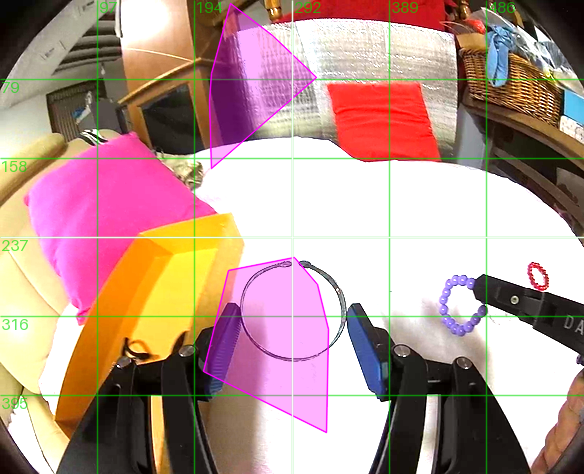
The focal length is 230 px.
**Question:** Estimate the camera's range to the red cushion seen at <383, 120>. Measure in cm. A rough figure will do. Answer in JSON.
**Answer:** {"estimate_cm": 68}

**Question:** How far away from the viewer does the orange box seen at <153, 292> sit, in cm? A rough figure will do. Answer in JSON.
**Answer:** {"estimate_cm": 31}

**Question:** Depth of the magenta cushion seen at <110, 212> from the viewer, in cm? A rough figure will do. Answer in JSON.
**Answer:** {"estimate_cm": 32}

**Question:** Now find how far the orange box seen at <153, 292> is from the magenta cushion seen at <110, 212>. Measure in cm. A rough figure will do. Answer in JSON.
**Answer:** {"estimate_cm": 19}

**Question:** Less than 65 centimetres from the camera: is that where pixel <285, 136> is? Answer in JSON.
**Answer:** {"estimate": false}

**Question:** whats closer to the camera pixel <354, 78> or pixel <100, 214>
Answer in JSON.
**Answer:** {"estimate": "pixel <100, 214>"}

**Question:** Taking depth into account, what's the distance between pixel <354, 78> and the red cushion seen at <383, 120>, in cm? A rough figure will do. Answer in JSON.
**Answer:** {"estimate_cm": 26}

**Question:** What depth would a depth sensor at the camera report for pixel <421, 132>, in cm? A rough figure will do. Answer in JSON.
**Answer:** {"estimate_cm": 66}

